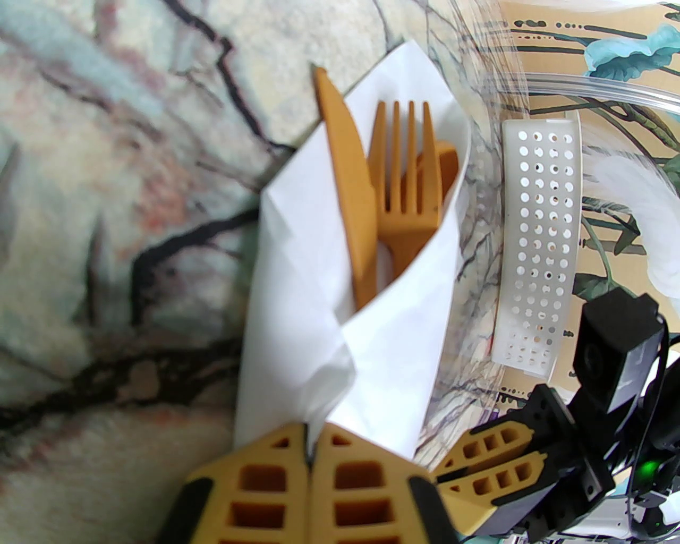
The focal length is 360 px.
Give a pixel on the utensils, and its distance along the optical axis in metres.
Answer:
[393,187], 0.104 metres

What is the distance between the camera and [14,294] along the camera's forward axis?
3.9cm

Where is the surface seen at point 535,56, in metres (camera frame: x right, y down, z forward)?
(0.460, -0.414, 0.501)

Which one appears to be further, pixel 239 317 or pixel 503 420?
pixel 503 420

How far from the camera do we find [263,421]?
77mm

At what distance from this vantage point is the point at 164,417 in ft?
0.206

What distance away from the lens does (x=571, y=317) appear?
561 mm

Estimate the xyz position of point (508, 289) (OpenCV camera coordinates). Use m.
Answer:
(0.207, 0.029, 0.324)

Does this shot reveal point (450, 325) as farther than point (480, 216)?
No

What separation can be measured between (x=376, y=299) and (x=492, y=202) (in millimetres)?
211

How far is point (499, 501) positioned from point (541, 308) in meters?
0.246

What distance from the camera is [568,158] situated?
0.782ft

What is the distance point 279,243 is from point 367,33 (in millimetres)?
81

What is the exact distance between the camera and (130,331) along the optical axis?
0.056 metres

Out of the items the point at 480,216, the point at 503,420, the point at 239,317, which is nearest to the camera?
the point at 239,317

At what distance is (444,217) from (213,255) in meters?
0.075

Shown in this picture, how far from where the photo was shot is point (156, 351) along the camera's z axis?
61mm

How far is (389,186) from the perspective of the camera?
0.347 feet
